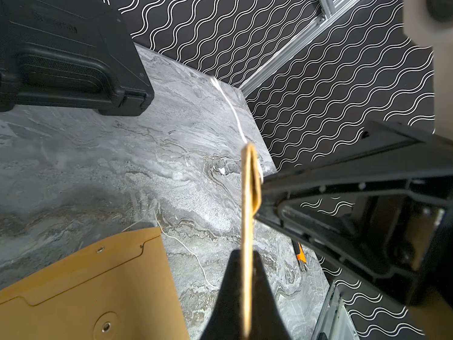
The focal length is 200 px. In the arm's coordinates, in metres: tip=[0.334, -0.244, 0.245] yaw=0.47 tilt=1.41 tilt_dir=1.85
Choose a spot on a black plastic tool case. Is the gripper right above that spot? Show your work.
Black plastic tool case: at (49, 50)
Spot straight below the gripper: (69, 332)
Error right in the image ≈ -0.170 m
Error up in the image ≈ 0.204 m
Image right, in the arm's axes = (cos(yaw), sin(yaw)) = (cos(0.47), sin(0.47)) = (0.892, 0.453)
Image up, in the arm's axes = (-sin(yaw), cos(yaw)) = (-0.453, 0.892)
Move = error right · image right + error up · image up = -0.170 · (0.892, 0.453) + 0.204 · (-0.453, 0.892) = (-0.244, 0.105) m
Target = tip + move = (0.334, -0.244) + (-0.244, 0.105) = (0.090, -0.139) m
Distance to move = √((-0.244)² + 0.105²) = 0.266 m
Lined up (within 0.02 m)? 0.266 ≥ 0.02, so no
